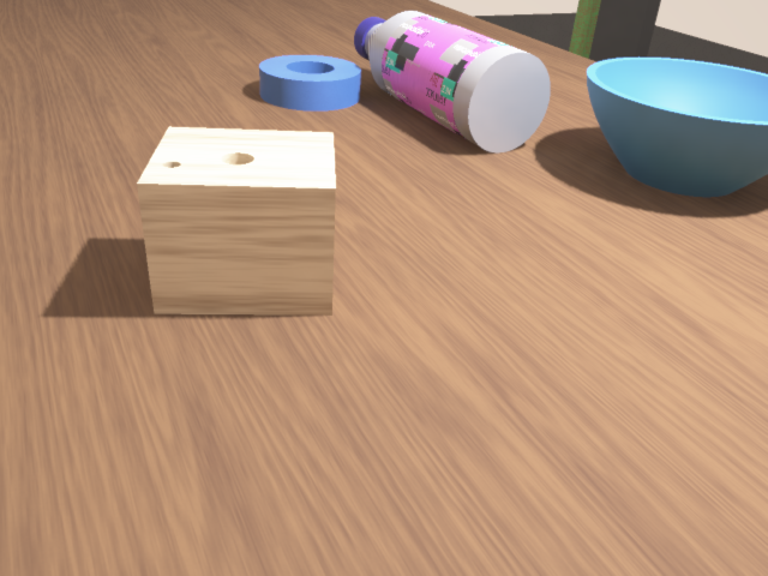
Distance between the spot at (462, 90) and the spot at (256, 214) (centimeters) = 19
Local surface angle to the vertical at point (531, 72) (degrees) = 0
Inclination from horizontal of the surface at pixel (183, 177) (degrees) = 1
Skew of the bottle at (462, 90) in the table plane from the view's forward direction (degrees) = 31
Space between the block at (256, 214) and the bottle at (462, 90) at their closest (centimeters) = 13
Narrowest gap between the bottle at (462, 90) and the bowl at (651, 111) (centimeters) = 2
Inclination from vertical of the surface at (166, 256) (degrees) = 0
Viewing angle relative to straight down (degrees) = 58
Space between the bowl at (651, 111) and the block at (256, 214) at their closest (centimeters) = 15
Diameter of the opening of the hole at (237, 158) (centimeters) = 1
